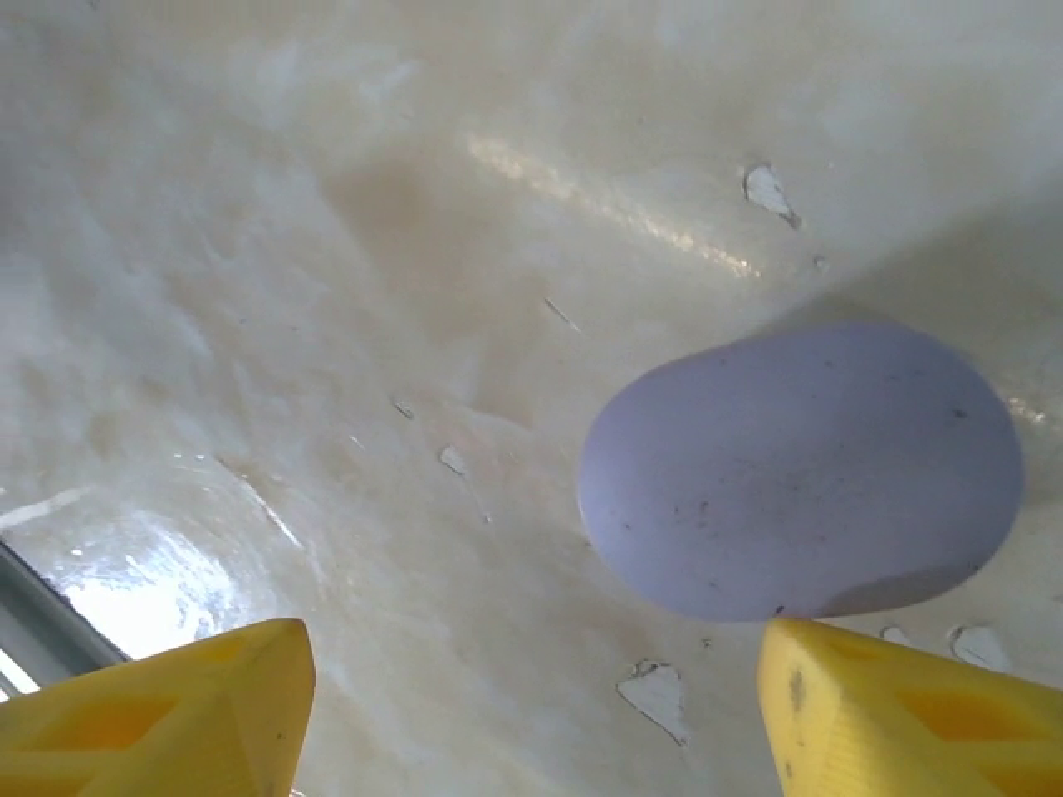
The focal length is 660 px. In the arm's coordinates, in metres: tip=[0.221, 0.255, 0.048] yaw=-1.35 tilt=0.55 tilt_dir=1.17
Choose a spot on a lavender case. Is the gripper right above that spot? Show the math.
Lavender case: at (801, 470)
Spot straight below the gripper: (622, 560)
Offset right in the picture ≈ 0.033 m
Offset up in the picture ≈ 0.027 m
Picture right, in the arm's axes = (cos(yaw), sin(yaw)) = (cos(-1.35), sin(-1.35)) = (0.219, -0.976)
Picture up, in the arm's axes = (-sin(yaw), cos(yaw)) = (0.976, 0.219)
Move = offset right × picture right + offset up × picture up = 0.033 × (0.219, -0.976) + 0.027 × (0.976, 0.219) = (0.034, -0.026) m
Goal = tip + move = (0.221, 0.255) + (0.034, -0.026) = (0.255, 0.229) m
Distance to move = √(0.034² + (-0.026)²) = 0.043 m
Lined up (within 0.02 m)? 0.043 ≥ 0.02, so no
